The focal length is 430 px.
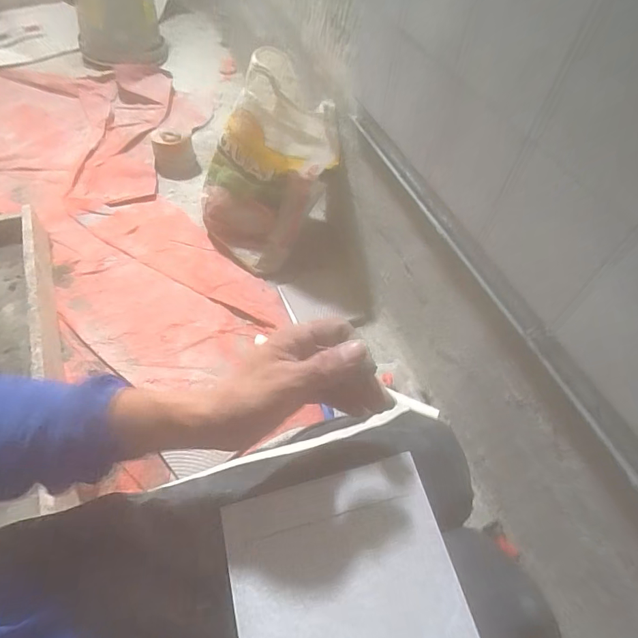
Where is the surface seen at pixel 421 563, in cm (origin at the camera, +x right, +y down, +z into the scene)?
(7.0, 16.6, 28.9)

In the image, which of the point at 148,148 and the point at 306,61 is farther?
the point at 148,148

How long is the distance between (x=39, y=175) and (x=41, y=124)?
26.6 centimetres

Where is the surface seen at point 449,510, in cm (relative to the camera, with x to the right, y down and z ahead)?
(10.1, 14.9, 33.0)

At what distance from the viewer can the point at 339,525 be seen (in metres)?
0.304

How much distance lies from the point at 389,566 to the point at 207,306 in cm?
74.5

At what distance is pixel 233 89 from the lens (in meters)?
1.476

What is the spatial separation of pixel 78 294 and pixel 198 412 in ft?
2.712

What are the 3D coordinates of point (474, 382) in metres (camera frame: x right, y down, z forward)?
(0.252, 0.103, 0.690)

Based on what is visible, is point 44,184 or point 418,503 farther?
point 44,184

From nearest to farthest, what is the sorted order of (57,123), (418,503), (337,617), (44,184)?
(337,617) → (418,503) → (44,184) → (57,123)

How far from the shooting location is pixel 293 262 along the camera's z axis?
38.52 inches

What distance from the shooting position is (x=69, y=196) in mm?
1128

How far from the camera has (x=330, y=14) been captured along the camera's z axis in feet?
2.635

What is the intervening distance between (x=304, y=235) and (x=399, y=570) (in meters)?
0.784

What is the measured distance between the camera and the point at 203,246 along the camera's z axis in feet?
3.447

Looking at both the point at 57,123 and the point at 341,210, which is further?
the point at 57,123

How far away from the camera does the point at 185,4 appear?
1.772 metres

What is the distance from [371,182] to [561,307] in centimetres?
48.6

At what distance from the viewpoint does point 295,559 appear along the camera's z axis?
0.966ft

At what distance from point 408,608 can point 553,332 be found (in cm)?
34.1

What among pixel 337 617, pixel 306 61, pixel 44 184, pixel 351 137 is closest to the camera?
pixel 337 617

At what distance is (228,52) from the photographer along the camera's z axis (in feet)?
5.077
